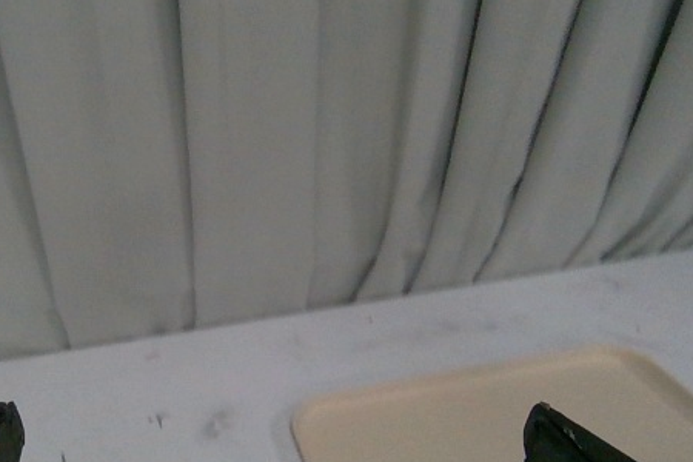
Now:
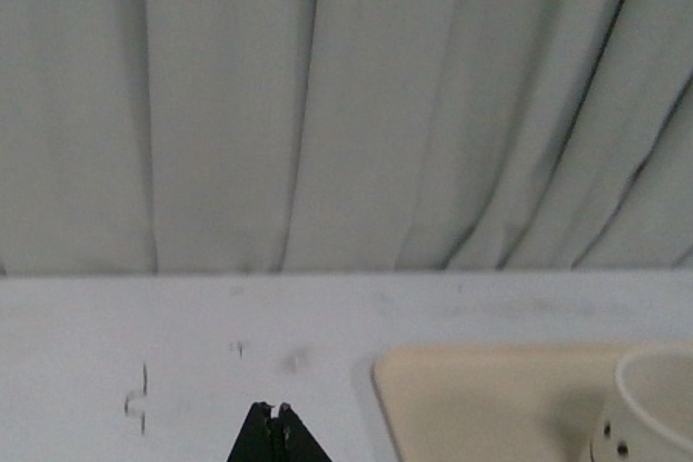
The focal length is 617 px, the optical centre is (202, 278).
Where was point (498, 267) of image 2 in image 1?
[404, 291]
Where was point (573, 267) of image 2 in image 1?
[474, 281]
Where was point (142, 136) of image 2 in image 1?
[28, 220]
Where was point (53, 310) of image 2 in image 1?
out of view
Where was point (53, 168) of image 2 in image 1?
out of view
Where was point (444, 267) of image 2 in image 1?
[353, 299]
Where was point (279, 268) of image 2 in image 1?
[192, 325]
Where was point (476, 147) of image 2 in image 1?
[363, 185]
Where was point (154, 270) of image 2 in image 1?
[67, 345]
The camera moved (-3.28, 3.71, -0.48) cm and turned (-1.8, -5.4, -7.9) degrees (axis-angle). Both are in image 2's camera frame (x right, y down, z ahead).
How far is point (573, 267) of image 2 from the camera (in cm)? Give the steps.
Match in image 1: (474, 281)
Lens distortion: small
Without the rotation = (474, 281) rotated by (1.8, 5.4, 7.9) degrees = (544, 305)
Parallax in y = 305 − 267 = 38 px
Pixels from centre = 305 − 278 = 27 px
Depth = (focal length × move down − pixels from centre × move ahead) ÷ parallax = (617 × 3.71 − 27 × (-0.48)) ÷ 38 = (2289.07 − (-12.96)) ÷ 38 = 2302.03 ÷ 38 = 60.6 cm
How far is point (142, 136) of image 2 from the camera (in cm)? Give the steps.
Match in image 1: (28, 220)
Lens distortion: small
Without the rotation = (28, 220) rotated by (1.8, 5.4, 7.9) degrees = (99, 183)
Parallax in y = 183 − 136 = 47 px
Pixels from centre = 183 − 278 = -95 px
Depth = (focal length × move down − pixels from centre × move ahead) ÷ parallax = (617 × 3.71 − (-95) × (-0.48)) ÷ 47 = (2289.07 − 45.6) ÷ 47 = 2243.47 ÷ 47 = 47.7 cm
